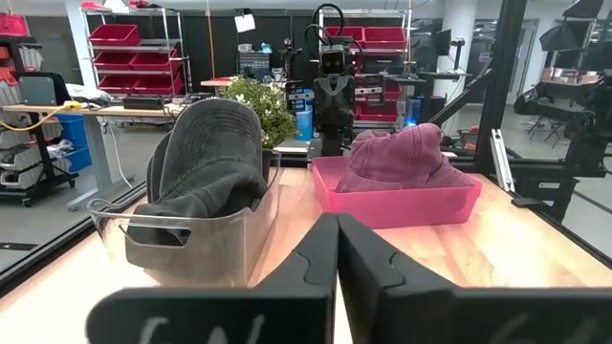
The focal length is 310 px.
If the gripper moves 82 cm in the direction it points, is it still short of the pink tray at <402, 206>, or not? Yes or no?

no

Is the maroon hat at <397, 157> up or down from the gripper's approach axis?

down

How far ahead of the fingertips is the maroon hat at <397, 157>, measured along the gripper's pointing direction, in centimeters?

37.4 cm

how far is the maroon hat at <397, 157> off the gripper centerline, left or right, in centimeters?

right: 12.9 cm

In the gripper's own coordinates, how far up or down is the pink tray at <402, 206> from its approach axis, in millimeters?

down: 168 mm

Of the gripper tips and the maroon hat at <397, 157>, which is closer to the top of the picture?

the maroon hat at <397, 157>

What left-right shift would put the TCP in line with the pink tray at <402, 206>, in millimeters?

right: 142 mm

